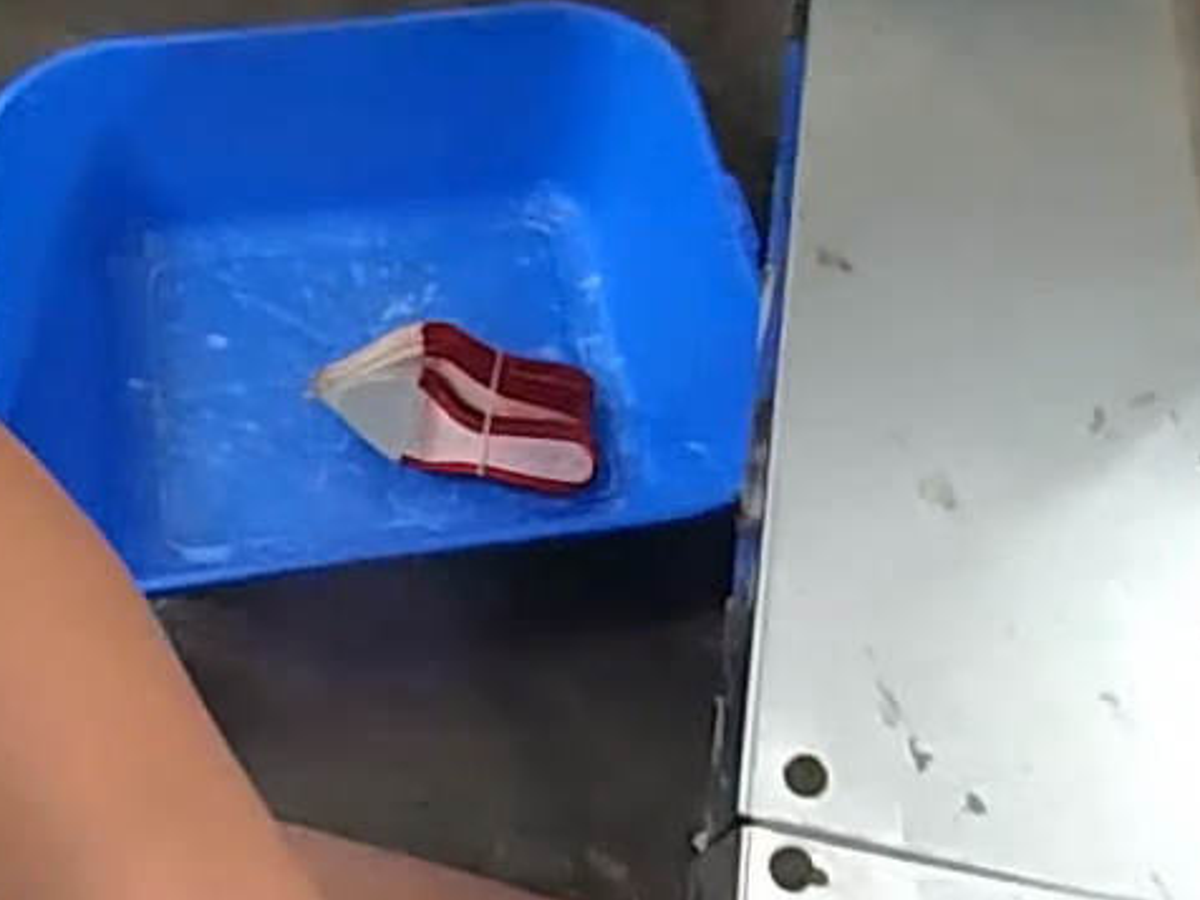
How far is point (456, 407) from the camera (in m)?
1.146
